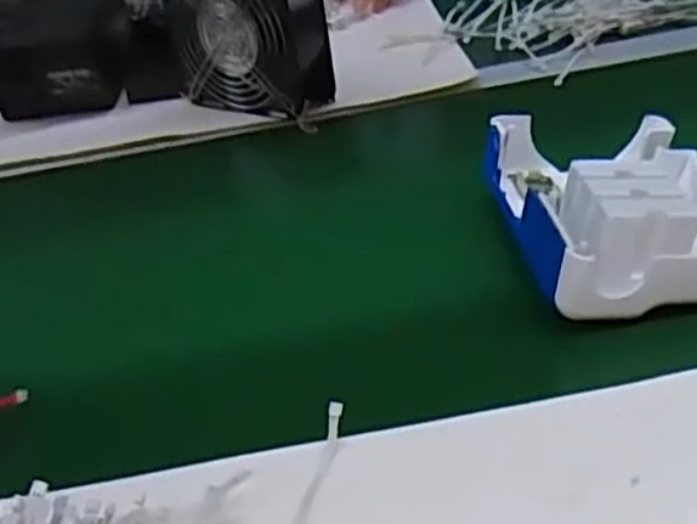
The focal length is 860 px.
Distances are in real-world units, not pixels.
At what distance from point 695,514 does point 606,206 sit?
177 millimetres

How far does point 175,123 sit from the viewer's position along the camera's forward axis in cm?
83.0

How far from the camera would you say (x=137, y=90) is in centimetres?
91.9

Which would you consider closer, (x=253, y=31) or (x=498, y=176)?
(x=498, y=176)

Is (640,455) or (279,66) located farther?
(279,66)

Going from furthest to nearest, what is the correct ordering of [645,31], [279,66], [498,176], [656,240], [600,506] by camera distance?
[645,31] → [279,66] → [498,176] → [656,240] → [600,506]

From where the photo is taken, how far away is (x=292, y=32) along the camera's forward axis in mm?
717

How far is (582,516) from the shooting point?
0.409m

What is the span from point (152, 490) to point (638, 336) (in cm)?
51.9

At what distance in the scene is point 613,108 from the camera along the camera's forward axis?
2.762ft

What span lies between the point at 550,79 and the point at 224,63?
300 millimetres

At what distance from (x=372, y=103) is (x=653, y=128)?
0.265 m

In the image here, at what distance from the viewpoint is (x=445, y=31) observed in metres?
0.889

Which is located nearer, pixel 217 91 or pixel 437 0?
pixel 217 91

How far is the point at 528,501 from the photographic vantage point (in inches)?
16.34

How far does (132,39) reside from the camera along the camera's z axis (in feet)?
2.907

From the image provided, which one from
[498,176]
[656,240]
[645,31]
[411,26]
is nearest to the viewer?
[656,240]

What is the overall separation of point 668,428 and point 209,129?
1.731 feet

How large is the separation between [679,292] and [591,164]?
96 mm

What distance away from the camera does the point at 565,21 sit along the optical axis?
84.5cm

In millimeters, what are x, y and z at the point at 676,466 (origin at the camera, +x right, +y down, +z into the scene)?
(162, 101, 422)

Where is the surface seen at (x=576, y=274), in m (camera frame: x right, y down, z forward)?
(0.131, 0.007, 0.490)

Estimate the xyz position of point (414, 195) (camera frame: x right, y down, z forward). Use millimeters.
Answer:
(63, -63, 807)
